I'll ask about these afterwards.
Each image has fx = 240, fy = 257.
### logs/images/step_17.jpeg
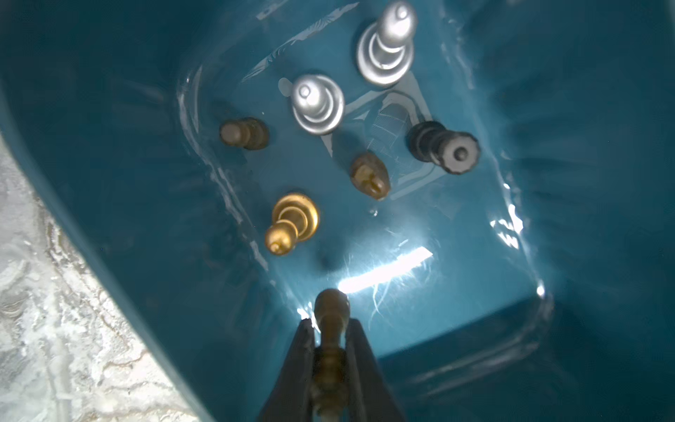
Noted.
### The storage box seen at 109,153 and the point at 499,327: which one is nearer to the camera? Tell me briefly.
The storage box seen at 109,153.

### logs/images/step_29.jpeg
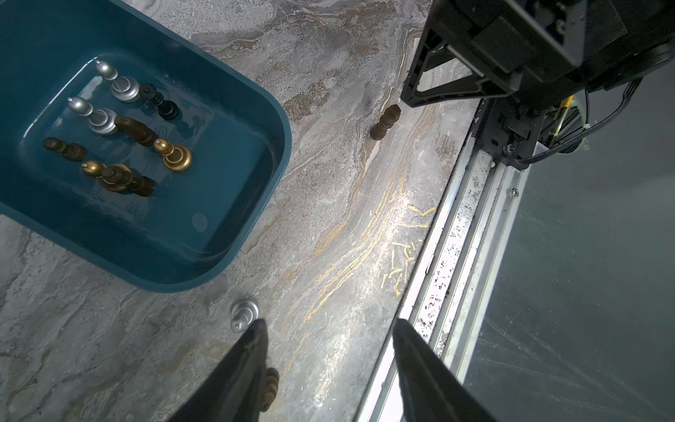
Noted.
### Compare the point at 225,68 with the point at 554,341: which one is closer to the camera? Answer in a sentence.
The point at 225,68 is nearer.

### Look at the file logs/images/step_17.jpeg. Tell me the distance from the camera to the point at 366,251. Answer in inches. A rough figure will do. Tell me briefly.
Roughly 5 inches from the viewpoint.

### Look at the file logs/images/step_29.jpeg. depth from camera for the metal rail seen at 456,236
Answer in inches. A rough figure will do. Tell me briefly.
Approximately 11 inches.

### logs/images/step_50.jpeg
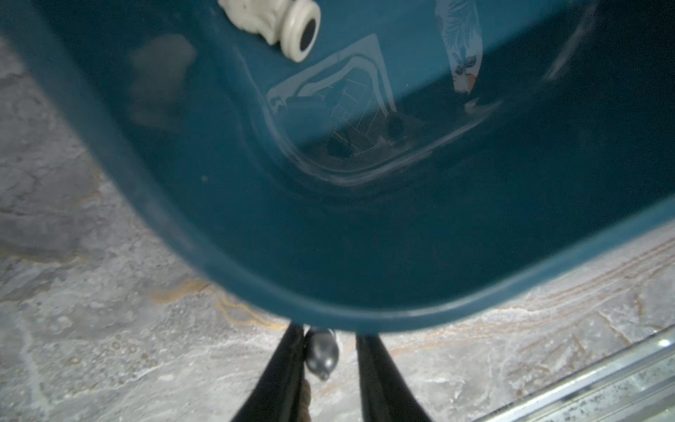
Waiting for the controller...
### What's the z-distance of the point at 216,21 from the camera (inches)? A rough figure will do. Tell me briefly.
Depth: 3 inches.

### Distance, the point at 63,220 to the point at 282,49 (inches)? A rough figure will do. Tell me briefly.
4 inches or so.

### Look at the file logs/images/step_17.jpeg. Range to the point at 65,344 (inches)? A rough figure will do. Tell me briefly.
Around 7 inches.

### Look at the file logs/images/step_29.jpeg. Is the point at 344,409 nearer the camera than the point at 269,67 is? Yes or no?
yes

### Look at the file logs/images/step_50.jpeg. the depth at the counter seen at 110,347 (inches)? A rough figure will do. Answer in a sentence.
That's 4 inches.

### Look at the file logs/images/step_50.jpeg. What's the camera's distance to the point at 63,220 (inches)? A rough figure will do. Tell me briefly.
Maybe 4 inches.

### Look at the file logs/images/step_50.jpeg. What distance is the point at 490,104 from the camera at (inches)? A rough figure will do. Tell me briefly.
About 4 inches from the camera.

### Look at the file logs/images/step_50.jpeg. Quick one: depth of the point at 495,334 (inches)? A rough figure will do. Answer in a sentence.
Its depth is about 5 inches.

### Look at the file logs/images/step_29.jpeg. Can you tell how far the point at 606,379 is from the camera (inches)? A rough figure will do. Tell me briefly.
Around 10 inches.

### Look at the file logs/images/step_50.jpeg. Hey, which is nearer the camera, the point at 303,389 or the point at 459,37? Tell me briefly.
Should be the point at 459,37.

